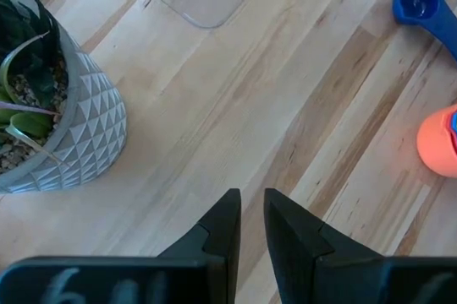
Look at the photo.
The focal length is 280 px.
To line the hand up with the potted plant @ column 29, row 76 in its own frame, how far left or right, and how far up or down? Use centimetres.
left 12.7; up 4.4
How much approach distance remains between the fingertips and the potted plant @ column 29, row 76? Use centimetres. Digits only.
6.6
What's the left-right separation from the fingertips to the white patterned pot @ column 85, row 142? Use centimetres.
left 11.3
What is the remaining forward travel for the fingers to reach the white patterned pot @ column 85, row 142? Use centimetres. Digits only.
8.9
